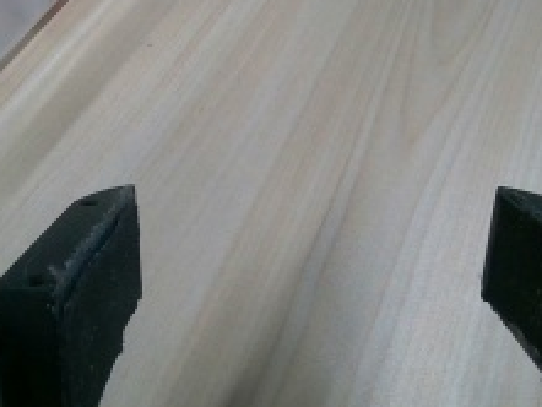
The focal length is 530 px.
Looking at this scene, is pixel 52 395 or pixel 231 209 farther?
pixel 231 209

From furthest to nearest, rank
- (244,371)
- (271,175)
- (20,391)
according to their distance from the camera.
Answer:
(271,175) > (244,371) > (20,391)

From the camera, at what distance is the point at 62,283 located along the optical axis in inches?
2.64

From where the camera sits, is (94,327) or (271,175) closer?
(94,327)

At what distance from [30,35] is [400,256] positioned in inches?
5.46

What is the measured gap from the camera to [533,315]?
8.6 centimetres

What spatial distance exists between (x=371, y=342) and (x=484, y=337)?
0.111ft

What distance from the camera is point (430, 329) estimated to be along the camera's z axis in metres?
0.152

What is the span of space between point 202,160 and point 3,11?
6.9cm

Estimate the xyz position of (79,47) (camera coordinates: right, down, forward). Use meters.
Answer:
(-0.063, -0.052, 0.174)

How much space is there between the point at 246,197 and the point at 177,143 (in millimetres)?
28

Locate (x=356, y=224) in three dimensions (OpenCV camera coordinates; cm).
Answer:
(2.6, 0.6, 16.3)

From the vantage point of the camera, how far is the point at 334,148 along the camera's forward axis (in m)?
0.173

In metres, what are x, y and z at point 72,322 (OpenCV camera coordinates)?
(-0.026, 0.015, 0.069)

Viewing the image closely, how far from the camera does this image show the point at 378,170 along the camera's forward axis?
172 mm

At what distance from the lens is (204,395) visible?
13.6 cm

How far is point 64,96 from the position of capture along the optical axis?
16.6 cm

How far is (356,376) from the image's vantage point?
0.472 ft

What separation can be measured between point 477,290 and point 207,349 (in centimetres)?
8.1

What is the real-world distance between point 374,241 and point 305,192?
2.6cm

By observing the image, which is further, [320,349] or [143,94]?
[143,94]

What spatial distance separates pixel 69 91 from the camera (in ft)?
0.547

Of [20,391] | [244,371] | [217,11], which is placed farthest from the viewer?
[217,11]
